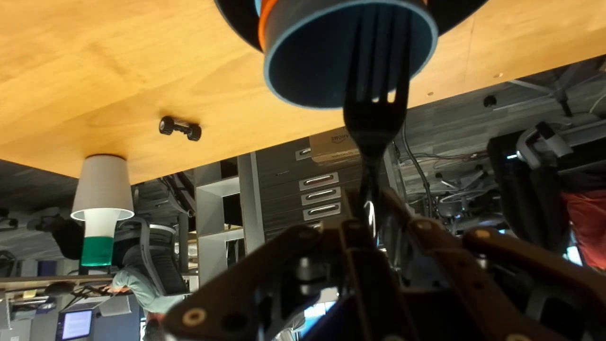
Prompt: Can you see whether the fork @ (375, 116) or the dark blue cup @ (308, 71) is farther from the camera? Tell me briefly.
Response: Looks like the dark blue cup.

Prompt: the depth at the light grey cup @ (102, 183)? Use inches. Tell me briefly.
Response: Around 18.7 in.

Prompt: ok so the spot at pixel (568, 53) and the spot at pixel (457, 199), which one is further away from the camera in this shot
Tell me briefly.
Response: The spot at pixel (457, 199), by depth.

